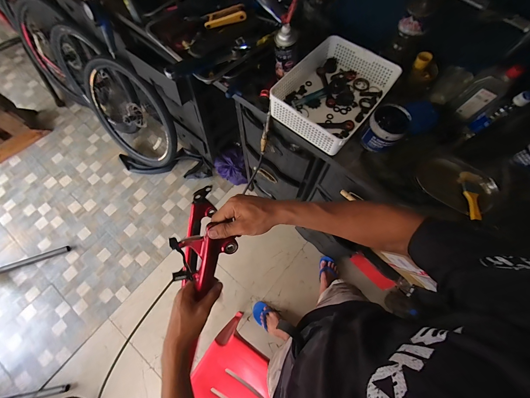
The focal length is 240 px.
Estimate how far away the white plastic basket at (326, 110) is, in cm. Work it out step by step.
Opposite edges: (362, 47), (296, 133)
True span ≈ 31.5 cm
Span in pixels = √((362 − 296)² + (133 − 47)²) = 108 px
Depth = focal length × true span ÷ span in pixels = 240 × 31.5 ÷ 108 = 70.0 cm
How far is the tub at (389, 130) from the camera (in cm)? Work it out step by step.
Opposite edges: (396, 104), (376, 152)
True span ≈ 14.3 cm
Span in pixels = √((396 − 376)² + (152 − 104)²) = 52 px
Depth = focal length × true span ÷ span in pixels = 240 × 14.3 ÷ 52 = 66.0 cm
